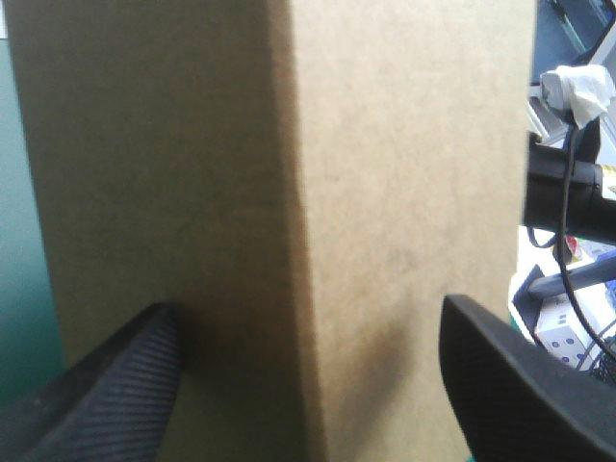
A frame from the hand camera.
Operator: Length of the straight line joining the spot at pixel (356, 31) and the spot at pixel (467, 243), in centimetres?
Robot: About 9.8cm apart.
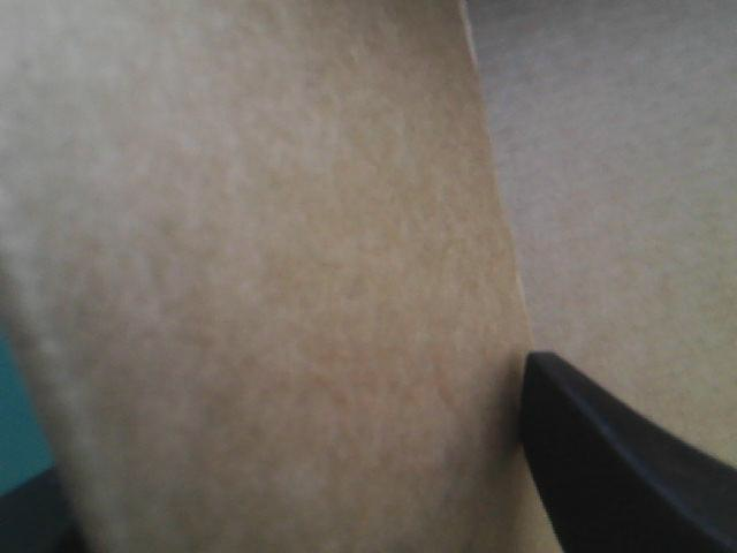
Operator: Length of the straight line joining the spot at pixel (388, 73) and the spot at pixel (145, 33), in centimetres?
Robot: About 5.2cm apart.
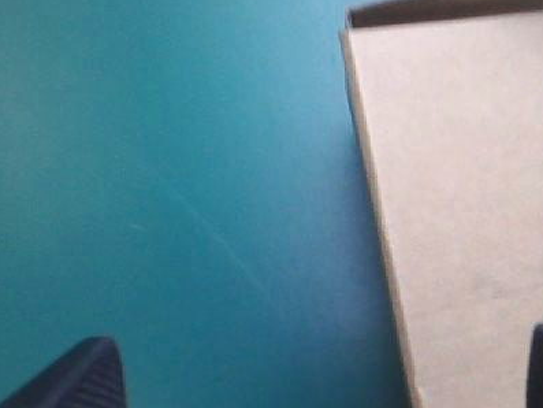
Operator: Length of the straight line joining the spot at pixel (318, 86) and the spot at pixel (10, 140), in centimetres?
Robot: About 16.6cm apart.
